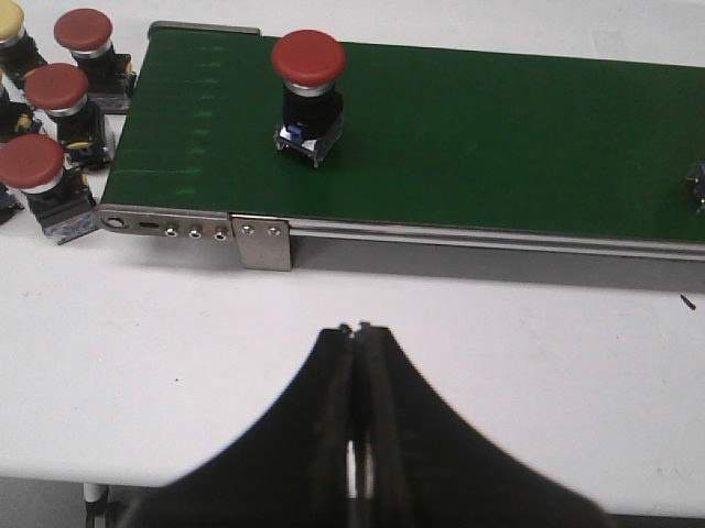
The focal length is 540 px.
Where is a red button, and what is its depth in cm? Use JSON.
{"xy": [306, 57], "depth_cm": 28.8}
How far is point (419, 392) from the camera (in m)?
0.089
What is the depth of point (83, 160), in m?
0.391
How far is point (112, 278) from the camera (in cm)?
36.8
